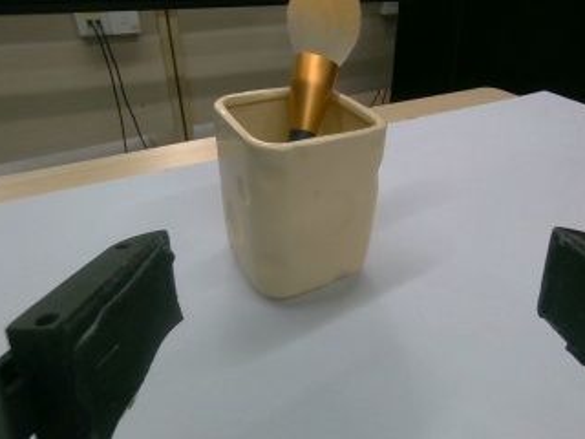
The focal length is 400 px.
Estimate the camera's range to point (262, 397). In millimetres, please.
Depth: 202mm.
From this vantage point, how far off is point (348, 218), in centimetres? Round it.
The depth is 23cm.
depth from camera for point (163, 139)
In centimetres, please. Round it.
About 149cm.
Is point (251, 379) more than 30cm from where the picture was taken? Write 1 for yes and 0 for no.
0
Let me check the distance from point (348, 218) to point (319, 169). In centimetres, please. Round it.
Straight line: 4cm.
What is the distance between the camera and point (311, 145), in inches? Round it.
The camera is 8in from point (311, 145).
